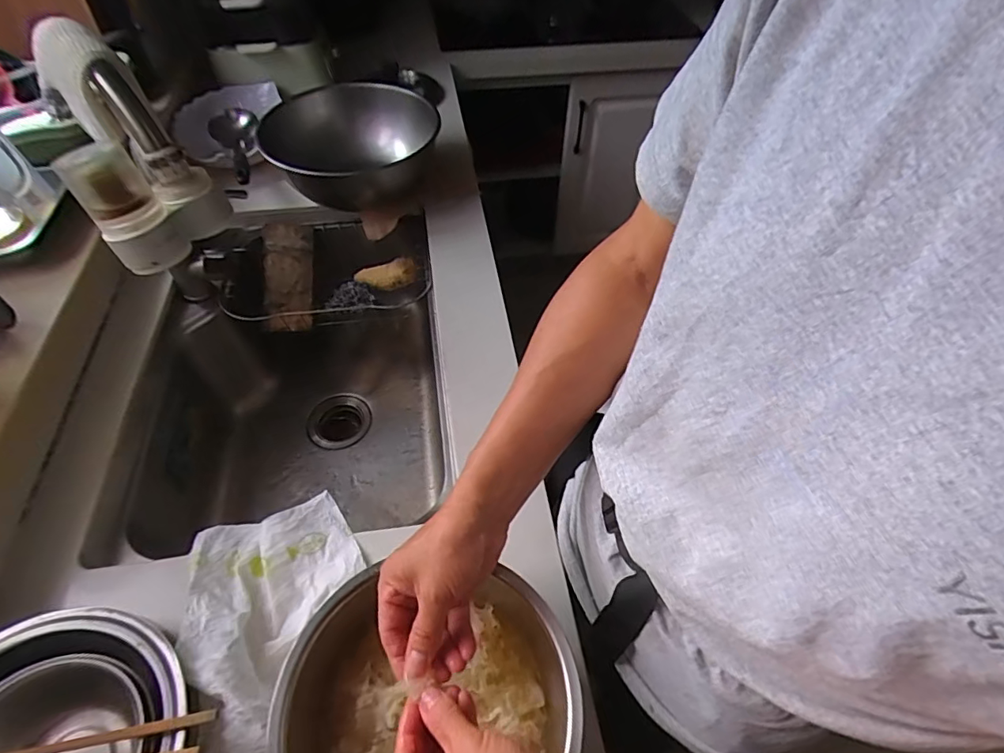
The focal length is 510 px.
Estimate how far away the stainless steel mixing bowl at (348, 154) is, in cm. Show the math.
Edge pixels: (255, 134), (438, 134)
True size ≈ 32.3 cm
Size in the image = 438 − 255 = 183 px
Depth = focal length × true size ÷ size in the image = 510 × 32.3 ÷ 183 = 90.0 cm
